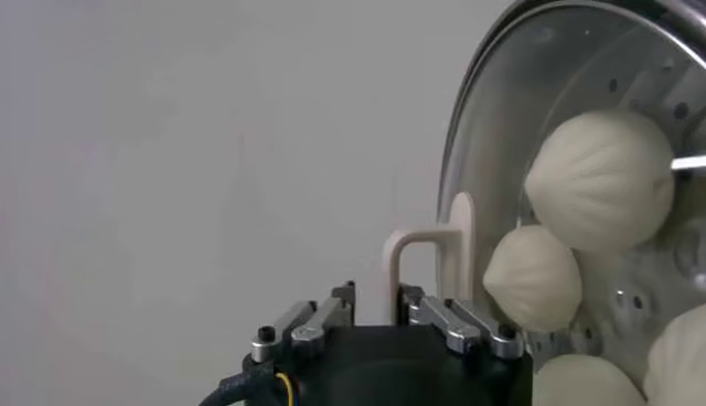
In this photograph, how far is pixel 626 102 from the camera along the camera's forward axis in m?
0.199

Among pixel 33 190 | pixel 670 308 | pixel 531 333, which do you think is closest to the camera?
pixel 670 308

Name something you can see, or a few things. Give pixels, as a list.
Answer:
- round glass lid (485,167)

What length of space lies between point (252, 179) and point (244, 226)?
0.068m

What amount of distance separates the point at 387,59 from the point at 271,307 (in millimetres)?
391

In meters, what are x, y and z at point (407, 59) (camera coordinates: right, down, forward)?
(0.074, -0.213, 0.522)

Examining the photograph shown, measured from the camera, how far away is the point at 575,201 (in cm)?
18.3

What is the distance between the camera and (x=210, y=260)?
511 millimetres

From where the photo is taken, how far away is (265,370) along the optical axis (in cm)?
13.8

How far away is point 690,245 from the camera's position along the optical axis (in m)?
0.165

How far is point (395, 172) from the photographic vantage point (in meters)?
0.517

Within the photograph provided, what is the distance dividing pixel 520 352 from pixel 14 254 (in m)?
0.647

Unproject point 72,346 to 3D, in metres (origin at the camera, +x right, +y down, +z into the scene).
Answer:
(-0.397, 0.196, 0.501)

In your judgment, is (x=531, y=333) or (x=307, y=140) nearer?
(x=531, y=333)

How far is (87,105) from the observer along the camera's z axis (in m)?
0.510

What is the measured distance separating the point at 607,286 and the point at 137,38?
24.56 inches

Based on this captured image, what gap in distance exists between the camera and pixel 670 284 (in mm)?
173
